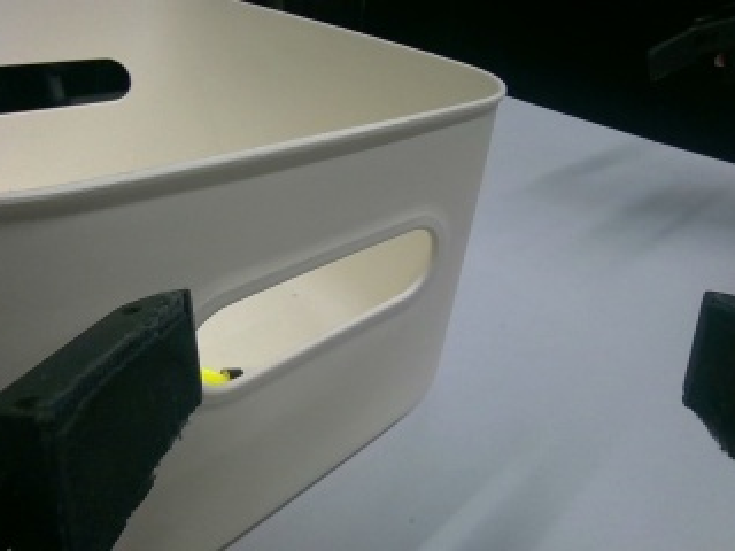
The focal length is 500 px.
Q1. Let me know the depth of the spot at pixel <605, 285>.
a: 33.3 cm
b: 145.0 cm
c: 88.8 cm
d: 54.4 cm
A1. a

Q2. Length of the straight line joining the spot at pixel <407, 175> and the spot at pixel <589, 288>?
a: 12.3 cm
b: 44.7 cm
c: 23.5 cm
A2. c

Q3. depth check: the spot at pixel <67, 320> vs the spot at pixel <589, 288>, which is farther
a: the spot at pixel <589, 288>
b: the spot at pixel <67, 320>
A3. a

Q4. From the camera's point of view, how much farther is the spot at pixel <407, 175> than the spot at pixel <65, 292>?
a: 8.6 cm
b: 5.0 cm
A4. b

